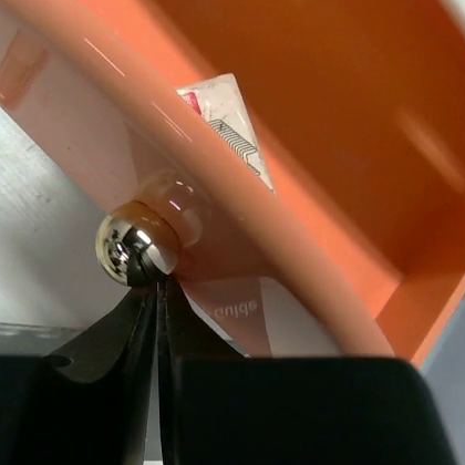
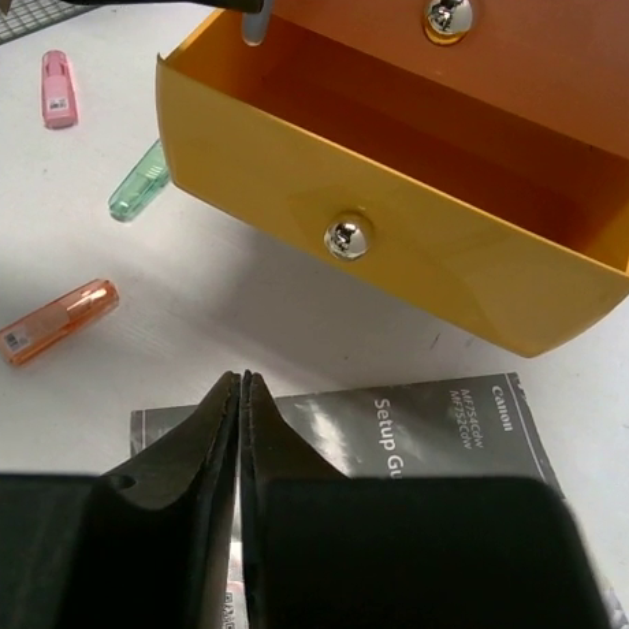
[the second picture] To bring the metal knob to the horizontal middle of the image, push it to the left.
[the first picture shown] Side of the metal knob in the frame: left.
